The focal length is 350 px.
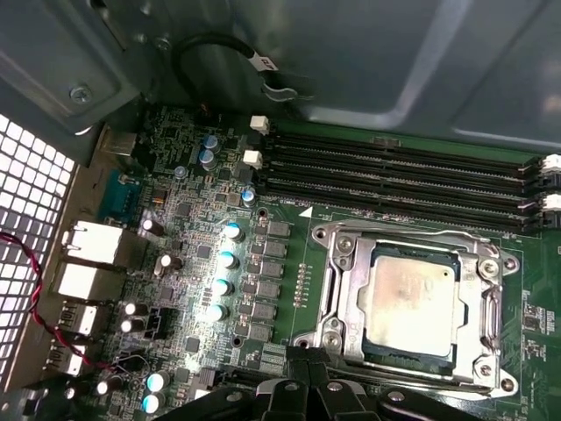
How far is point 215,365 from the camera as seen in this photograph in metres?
0.168

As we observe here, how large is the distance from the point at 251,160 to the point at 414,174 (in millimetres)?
86

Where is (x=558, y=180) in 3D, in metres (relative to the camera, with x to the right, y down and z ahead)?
(0.133, -0.017, 0.163)

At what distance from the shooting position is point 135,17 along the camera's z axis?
13.6cm

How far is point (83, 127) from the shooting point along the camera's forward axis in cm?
15.1

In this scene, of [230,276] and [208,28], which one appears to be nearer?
[208,28]

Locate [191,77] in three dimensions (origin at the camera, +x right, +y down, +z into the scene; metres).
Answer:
(-0.044, -0.070, 0.174)

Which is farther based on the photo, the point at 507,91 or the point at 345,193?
the point at 345,193

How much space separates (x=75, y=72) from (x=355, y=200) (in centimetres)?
13.5

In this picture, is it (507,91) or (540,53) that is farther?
(507,91)

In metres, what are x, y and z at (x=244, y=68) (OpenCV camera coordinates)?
(-0.017, -0.070, 0.165)

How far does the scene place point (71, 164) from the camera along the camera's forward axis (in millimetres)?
156

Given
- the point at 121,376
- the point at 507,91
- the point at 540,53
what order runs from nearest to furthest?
the point at 540,53 → the point at 507,91 → the point at 121,376

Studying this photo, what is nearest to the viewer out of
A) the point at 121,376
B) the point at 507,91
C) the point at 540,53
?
the point at 540,53

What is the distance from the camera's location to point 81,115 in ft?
0.466

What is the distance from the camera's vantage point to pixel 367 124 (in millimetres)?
194

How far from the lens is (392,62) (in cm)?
14.8

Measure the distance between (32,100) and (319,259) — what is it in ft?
0.454

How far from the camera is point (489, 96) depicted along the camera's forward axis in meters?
0.153

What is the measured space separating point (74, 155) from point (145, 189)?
4.3cm

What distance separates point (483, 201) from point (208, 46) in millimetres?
154

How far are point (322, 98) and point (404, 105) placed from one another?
0.042 meters

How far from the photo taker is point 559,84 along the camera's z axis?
5.45 inches
